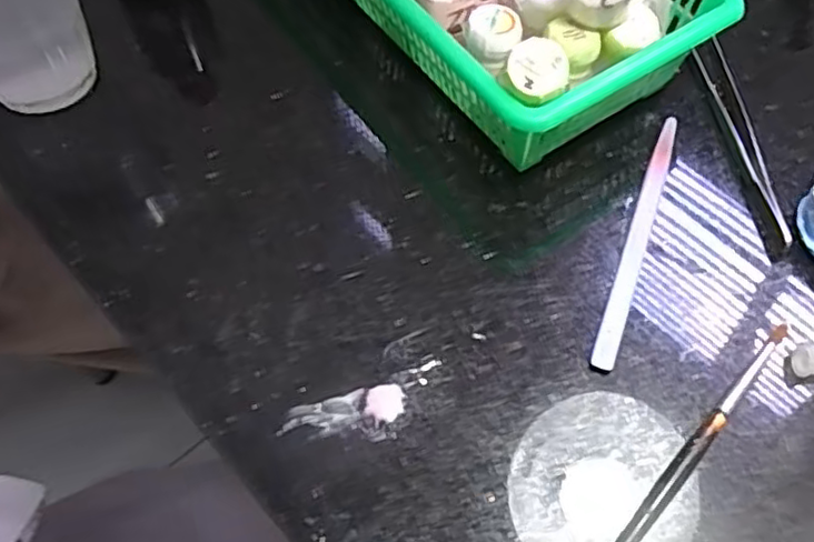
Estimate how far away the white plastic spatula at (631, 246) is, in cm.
31.4
